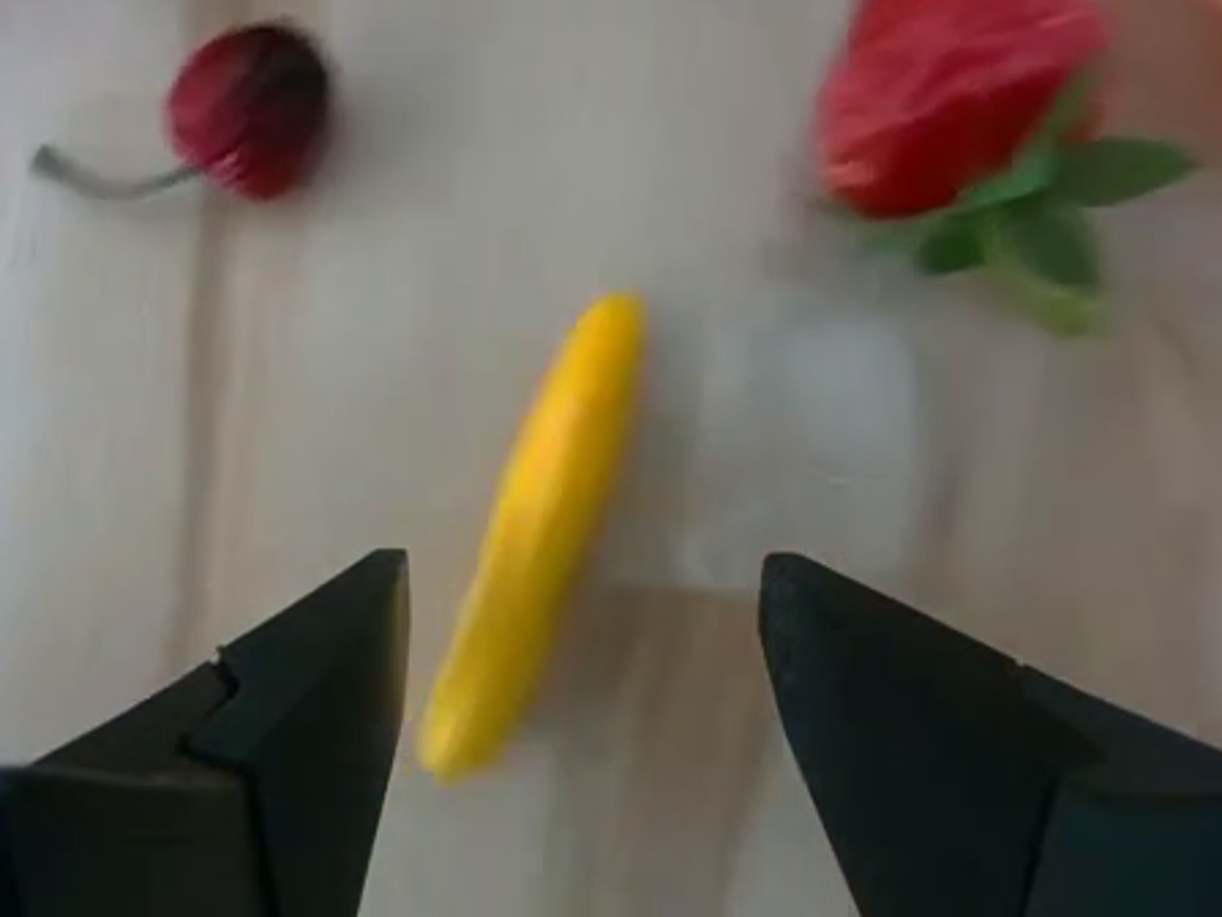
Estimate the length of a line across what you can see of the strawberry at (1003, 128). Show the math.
Real size ~ 3.7 cm
Edges: (850, 32), (1117, 201)
Size in pixels = sqrt((1117 - 850)**2 + (201 - 32)**2) = 316 px
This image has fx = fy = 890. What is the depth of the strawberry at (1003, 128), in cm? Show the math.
Distance = focal length * real size / size in pixels = 890 * 3.7 / 316 = 10.4 cm
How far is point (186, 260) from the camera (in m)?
0.13
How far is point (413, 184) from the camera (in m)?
0.13
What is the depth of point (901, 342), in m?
0.12
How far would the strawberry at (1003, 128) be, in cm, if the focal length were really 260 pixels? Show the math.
Distance = focal length * real size / size in pixels = 260 * 3.7 / 316 = 3.0 cm
